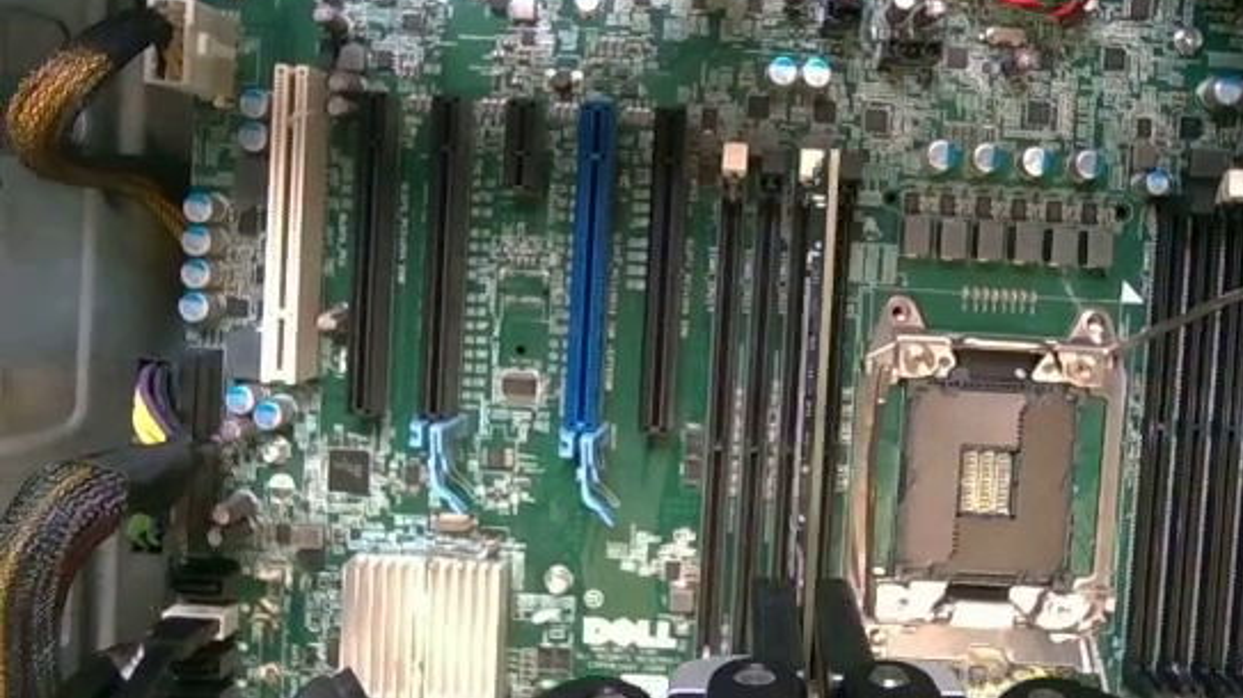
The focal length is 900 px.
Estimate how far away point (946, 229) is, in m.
0.251
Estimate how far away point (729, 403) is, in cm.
25.6
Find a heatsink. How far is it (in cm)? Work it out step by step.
Location: (424, 619)
Edges: (343, 633), (505, 639)
Size in pixels = sqrt((505 - 343)^2 + (639 - 633)^2) = 162 px
Physical size: about 4.5 cm
Distance = focal length * physical size / size in pixels = 900 * 4.5 / 162 = 25.0 cm
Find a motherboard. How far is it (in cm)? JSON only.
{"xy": [628, 294], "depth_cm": 25.7}
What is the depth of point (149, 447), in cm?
19.8
